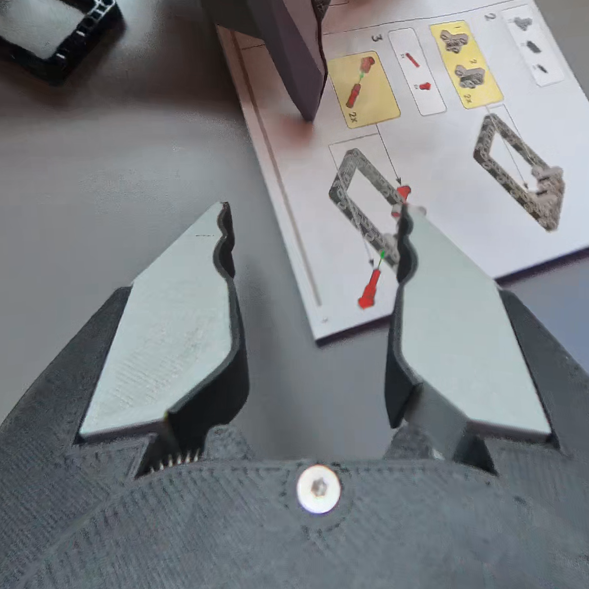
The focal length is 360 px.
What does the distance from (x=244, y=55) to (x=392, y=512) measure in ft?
0.684

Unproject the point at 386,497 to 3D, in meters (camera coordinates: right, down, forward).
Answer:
(0.013, 0.027, 0.053)

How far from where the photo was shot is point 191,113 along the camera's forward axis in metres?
0.179

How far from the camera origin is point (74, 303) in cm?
16.9

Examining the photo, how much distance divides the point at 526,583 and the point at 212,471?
41 mm

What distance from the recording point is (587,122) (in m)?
0.186

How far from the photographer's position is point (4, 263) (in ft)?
0.552

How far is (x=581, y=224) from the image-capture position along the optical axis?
18.0 centimetres

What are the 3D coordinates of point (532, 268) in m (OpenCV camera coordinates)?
(0.125, -0.015, 0.181)

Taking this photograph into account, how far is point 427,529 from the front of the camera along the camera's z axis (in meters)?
0.050

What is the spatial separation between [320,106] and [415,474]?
0.580 ft

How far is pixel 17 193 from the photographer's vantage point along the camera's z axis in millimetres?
171

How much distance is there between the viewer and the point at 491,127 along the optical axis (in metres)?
0.183

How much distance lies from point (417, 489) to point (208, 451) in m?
0.032

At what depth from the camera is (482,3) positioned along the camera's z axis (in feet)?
0.623

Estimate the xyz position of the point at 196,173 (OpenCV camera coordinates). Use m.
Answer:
(-0.048, -0.062, 0.176)
